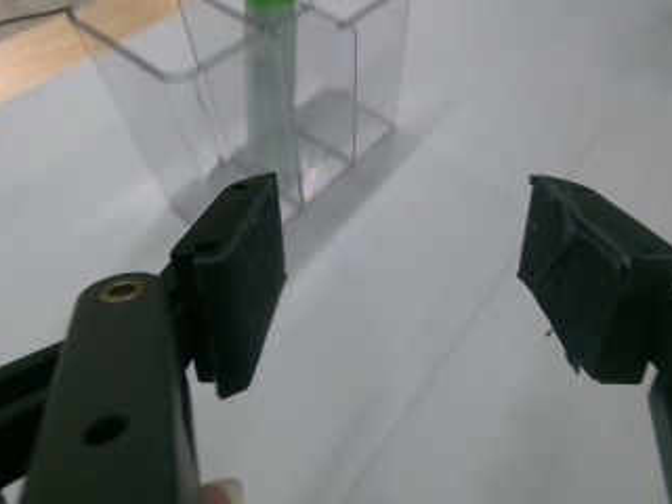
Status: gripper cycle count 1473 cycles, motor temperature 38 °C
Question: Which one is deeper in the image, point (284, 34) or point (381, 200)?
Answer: point (381, 200)

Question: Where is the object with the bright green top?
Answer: It is standing inside the clear container.

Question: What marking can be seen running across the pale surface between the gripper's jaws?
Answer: A thin, faint straight line runs diagonally across the surface.

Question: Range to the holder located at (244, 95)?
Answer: approx. 16.8 cm

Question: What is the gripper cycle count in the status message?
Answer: 1473 cycles

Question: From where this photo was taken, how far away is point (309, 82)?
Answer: approx. 19.1 cm

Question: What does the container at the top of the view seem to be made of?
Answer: It seems to be made of clear plastic.

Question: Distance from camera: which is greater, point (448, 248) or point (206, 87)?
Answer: point (448, 248)

